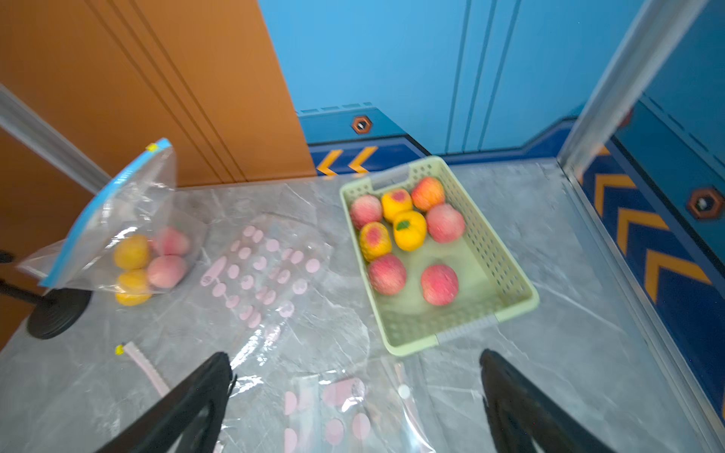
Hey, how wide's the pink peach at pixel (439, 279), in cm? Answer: Approx. 5.4 cm
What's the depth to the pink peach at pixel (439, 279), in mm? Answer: Approx. 386 mm
